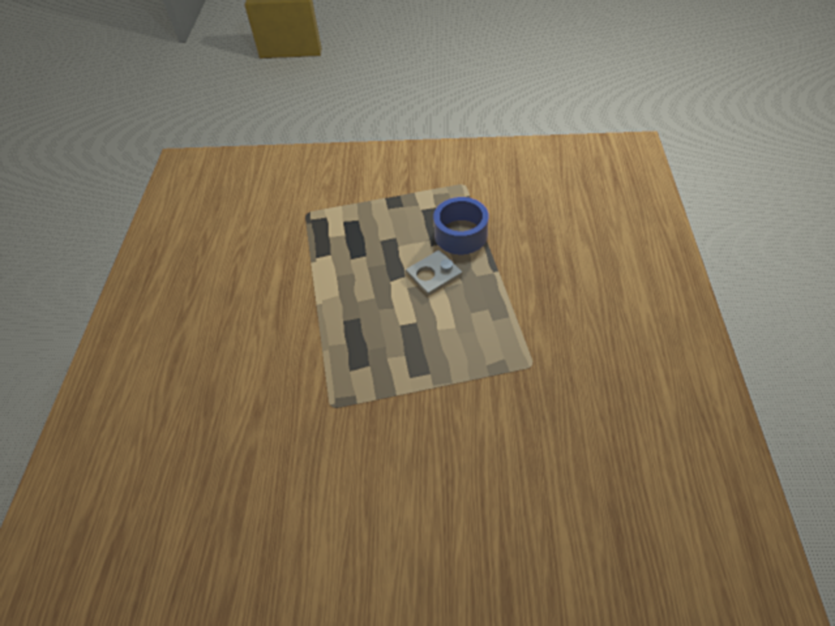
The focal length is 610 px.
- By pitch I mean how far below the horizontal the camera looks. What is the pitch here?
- ~53 degrees
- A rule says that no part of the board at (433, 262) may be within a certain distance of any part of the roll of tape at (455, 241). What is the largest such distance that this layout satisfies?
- ~1.2 cm
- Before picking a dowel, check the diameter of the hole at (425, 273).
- ~3.3 cm
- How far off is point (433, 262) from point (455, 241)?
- ~5.2 cm
